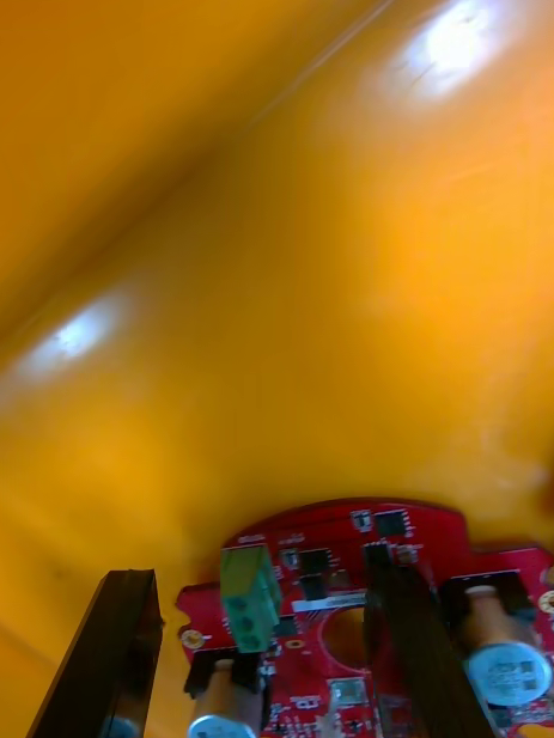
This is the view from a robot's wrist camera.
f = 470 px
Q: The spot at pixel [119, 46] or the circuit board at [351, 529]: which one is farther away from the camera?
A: The circuit board at [351, 529].
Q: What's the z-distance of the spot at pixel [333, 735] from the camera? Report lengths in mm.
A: Approximately 119 mm.
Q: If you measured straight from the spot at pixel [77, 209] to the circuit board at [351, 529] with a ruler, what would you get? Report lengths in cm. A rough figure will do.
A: Approximately 8 cm.
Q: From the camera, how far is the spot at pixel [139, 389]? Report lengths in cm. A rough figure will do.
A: Approximately 9 cm.
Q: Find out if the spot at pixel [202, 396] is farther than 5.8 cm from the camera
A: Yes.
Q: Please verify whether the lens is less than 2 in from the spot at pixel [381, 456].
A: No.
